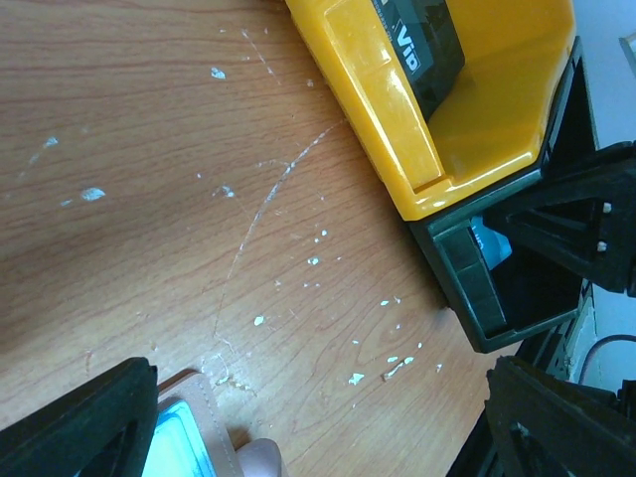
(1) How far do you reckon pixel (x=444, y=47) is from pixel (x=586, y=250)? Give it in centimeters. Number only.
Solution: 16.0
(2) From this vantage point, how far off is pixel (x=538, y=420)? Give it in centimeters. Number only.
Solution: 7.6
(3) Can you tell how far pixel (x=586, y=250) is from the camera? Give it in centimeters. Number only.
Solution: 20.5
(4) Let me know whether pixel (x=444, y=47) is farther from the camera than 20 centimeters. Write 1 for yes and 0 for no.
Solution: 1
